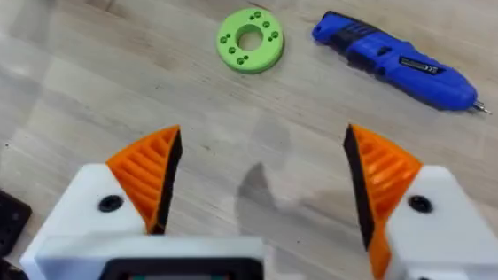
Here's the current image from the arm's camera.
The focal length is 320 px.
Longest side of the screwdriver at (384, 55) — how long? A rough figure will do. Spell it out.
nine inches
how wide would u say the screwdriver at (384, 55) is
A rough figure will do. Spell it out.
two inches
